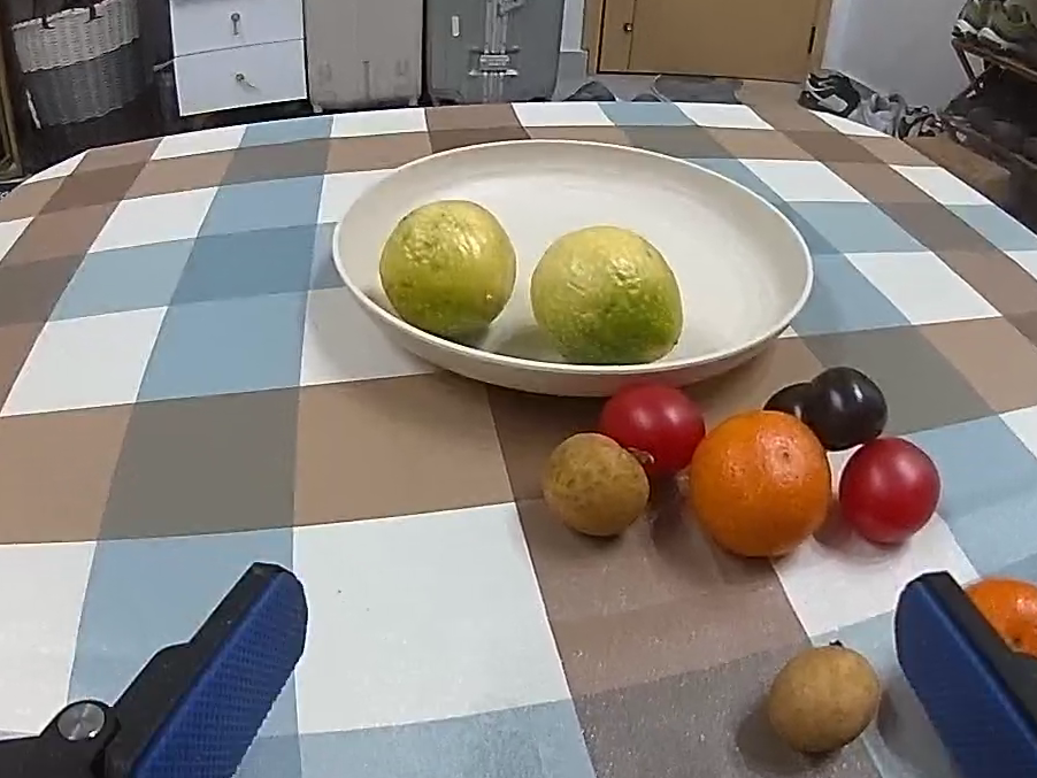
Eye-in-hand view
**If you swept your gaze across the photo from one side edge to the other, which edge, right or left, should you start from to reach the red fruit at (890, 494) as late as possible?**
Left

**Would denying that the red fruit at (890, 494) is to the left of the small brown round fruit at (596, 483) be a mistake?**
No

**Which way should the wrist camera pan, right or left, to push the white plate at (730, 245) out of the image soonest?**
Left

